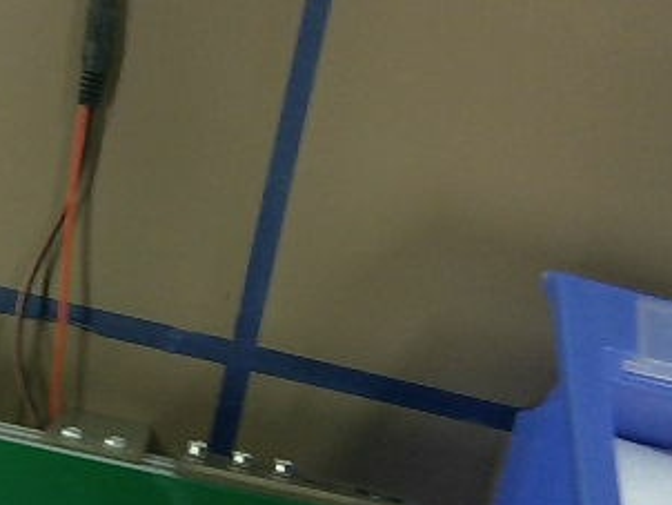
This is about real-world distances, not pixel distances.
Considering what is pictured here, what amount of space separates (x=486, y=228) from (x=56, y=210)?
165 mm

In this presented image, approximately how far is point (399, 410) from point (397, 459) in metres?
0.02

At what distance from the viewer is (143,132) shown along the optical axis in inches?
15.53

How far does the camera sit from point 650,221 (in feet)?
1.38

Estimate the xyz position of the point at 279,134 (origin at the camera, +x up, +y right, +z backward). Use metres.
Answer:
(0.045, -0.022, -0.402)

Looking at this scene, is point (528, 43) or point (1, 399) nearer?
point (1, 399)

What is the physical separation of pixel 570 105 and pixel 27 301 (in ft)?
0.72

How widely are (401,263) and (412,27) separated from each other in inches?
3.51

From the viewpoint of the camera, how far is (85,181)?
0.39m

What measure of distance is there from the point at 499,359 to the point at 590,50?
12.2 cm

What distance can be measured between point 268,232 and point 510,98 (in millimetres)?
105

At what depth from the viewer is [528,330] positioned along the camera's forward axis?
414 millimetres

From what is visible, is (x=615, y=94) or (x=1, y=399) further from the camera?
(x=615, y=94)

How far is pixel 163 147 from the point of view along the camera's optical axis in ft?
1.30

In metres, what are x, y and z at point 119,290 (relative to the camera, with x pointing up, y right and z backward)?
(-0.014, -0.083, -0.392)

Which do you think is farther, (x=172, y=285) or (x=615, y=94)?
(x=615, y=94)

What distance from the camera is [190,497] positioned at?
32.4 centimetres

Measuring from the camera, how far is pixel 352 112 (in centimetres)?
40.6

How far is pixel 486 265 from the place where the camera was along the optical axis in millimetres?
412

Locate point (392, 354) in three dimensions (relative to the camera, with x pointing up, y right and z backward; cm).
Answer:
(-4.0, 2.2, -40.6)

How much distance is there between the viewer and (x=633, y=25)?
0.42m
